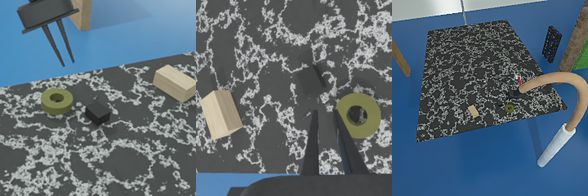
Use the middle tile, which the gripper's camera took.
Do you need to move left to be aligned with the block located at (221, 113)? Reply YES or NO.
YES
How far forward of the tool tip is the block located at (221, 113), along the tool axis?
Around 146 mm
